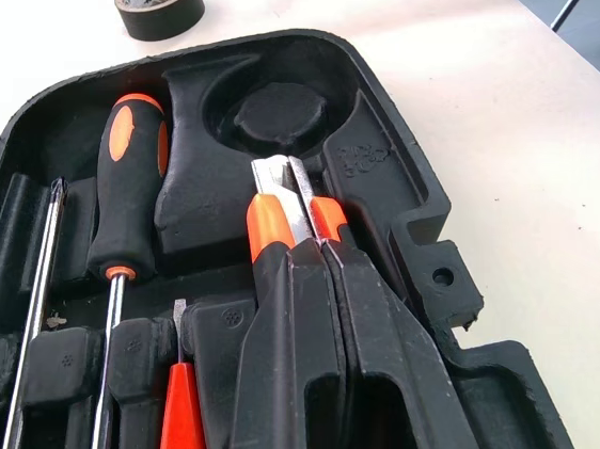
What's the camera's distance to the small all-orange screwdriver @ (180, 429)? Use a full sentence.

The camera sees the small all-orange screwdriver @ (180, 429) at a depth of 3.8 in.

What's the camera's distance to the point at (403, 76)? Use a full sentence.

The camera sees the point at (403, 76) at a depth of 7.7 in.

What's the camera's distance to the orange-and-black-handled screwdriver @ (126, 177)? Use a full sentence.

The camera sees the orange-and-black-handled screwdriver @ (126, 177) at a depth of 5.5 in.

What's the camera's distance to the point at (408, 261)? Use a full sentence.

The camera sees the point at (408, 261) at a depth of 4.3 in.

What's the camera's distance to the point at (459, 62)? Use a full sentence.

The camera sees the point at (459, 62) at a depth of 7.8 in.

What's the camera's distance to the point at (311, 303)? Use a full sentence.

The camera sees the point at (311, 303) at a depth of 2.6 in.

